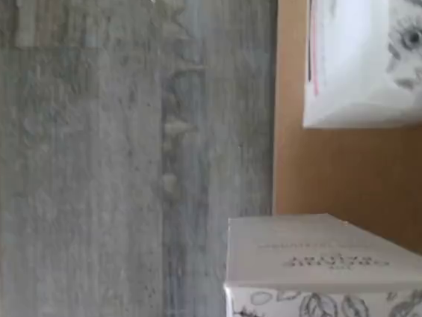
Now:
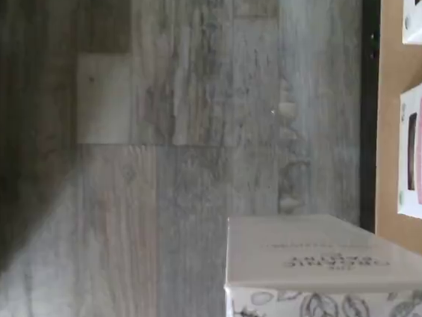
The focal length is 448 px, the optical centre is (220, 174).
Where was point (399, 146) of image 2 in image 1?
[305, 27]
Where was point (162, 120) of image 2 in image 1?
[1, 13]
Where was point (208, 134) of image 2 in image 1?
[63, 31]
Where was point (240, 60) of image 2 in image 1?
out of view
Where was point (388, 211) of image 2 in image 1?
[291, 126]
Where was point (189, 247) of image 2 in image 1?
[41, 187]
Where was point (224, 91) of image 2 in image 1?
out of view
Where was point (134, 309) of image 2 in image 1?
out of view
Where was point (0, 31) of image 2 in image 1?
out of view
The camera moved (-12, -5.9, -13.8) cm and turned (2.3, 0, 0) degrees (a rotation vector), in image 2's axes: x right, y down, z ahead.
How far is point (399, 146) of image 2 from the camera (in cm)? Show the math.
Match in image 1: (305, 27)
Lens distortion: small
Corrected for the turn = (305, 27) rotated by (-2.3, 0, 0) degrees = (304, 47)
Shift in y = 47 - 146 = -99 px
Pixels from centre = 47 - 174 = -127 px
Depth = (focal length · move down - pixels from centre · move ahead) / shift = (448 · (-5.9) - (-127) · (-13.8)) / (-99) = (-2643.2 - 1752.6) / (-99) = -4395.8 / (-99) = 44.4 cm
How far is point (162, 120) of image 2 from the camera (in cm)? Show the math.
Match in image 1: (1, 13)
Lens distortion: small
Corrected for the turn = (1, 13) rotated by (-2.3, 0, 0) degrees = (4, 33)
Shift in x = 4 - 162 = -158 px
Pixels from centre = 4 - 220 = -216 px
Depth = (focal length · move right - pixels from centre · move ahead) / shift = (448 · (-12) - (-216) · (-13.8)) / (-158) = (-5376 - 2980.8) / (-158) = -8356.8 / (-158) = 52.9 cm
